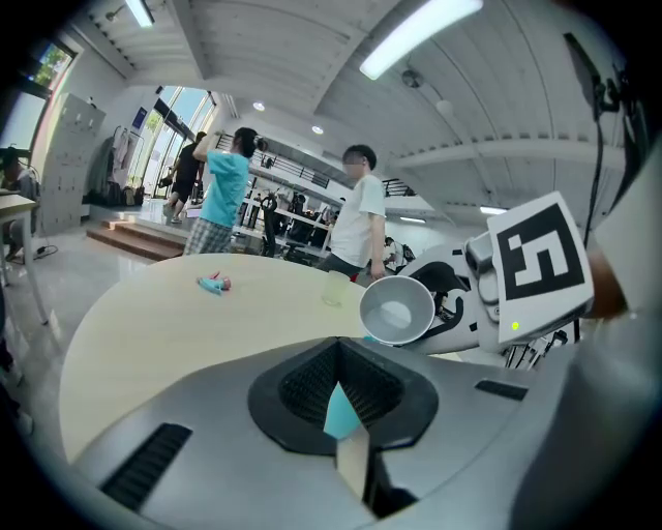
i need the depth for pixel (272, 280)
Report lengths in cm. 53.6 cm
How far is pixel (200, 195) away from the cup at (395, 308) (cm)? 841.4 cm
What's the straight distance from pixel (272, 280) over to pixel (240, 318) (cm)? 25.0 cm
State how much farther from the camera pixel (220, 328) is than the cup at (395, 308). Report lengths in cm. 6.4 cm
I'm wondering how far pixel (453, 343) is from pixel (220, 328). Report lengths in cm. 34.9 cm
